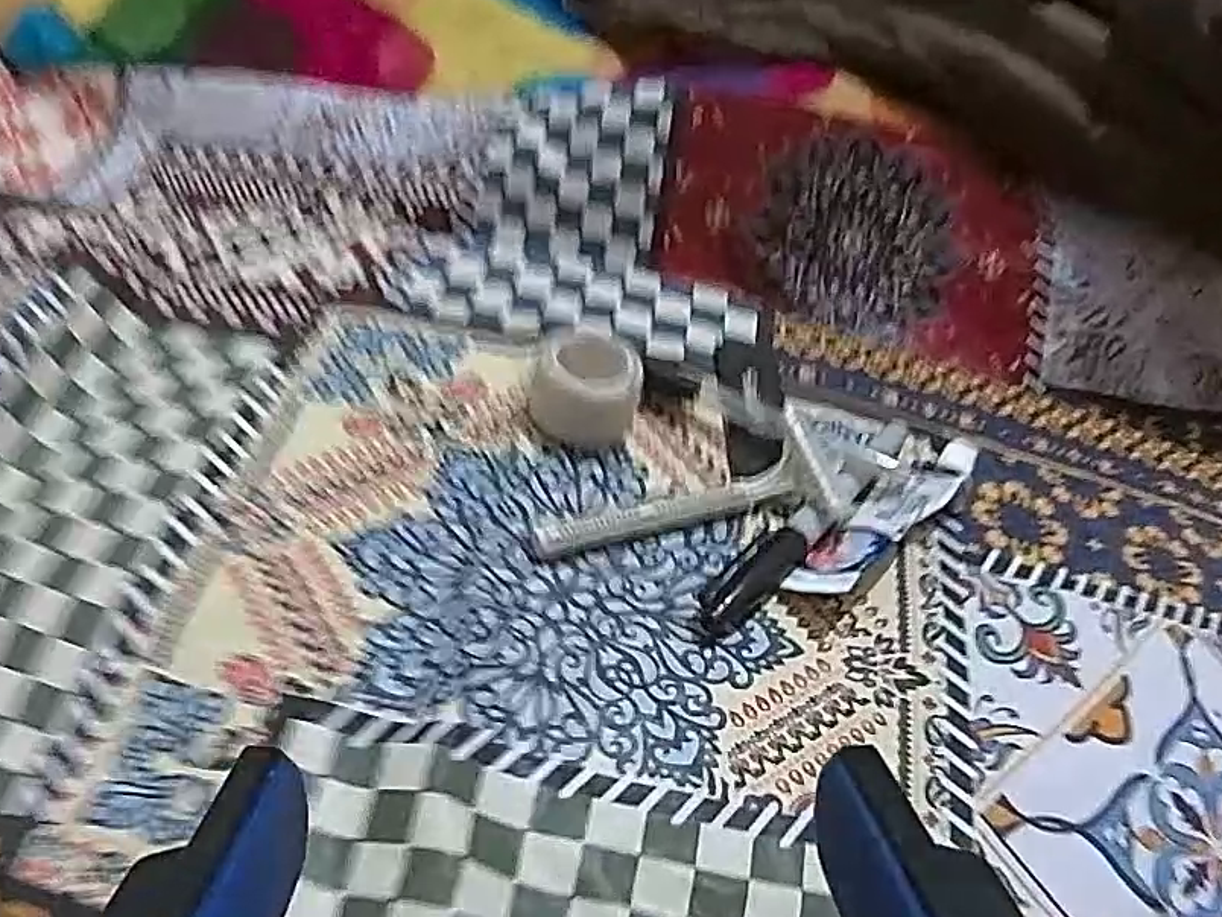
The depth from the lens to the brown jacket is 14.5 inches.
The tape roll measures 1.4 inches across.
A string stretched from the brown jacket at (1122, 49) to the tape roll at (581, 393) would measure 13.7 inches.
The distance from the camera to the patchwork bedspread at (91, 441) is 11.8 inches.
